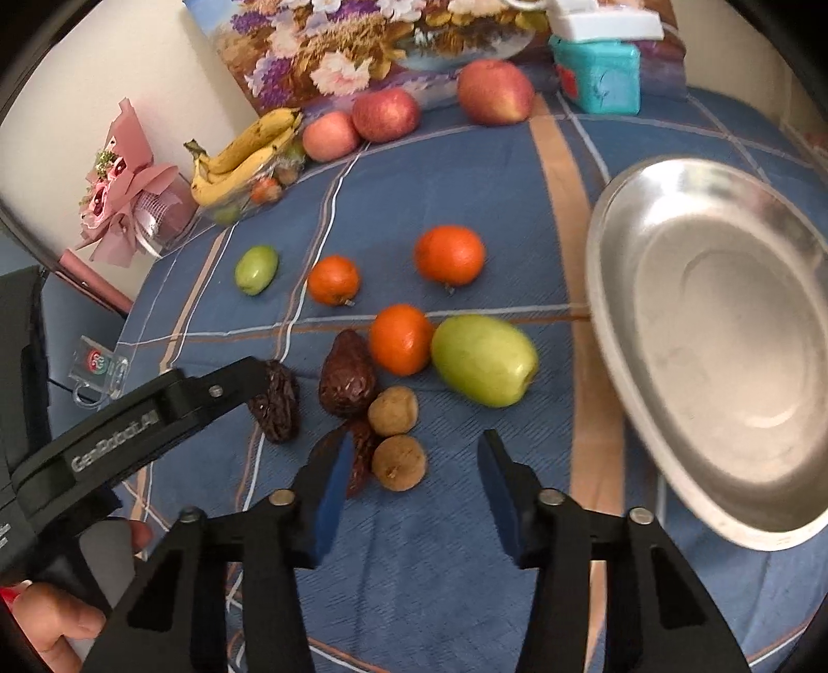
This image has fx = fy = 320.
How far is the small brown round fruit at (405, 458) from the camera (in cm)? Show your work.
True size ≈ 2.5 cm
Edge pixels: (377, 479), (421, 447)
Size in pixels = √((421 − 377)² + (479 − 447)²) = 54 px
Depth = focal length × true size ÷ size in pixels = 320 × 2.5 ÷ 54 = 14.8 cm
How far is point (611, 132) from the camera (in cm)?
18.9
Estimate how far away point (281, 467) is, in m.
0.184
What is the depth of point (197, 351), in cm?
28.4
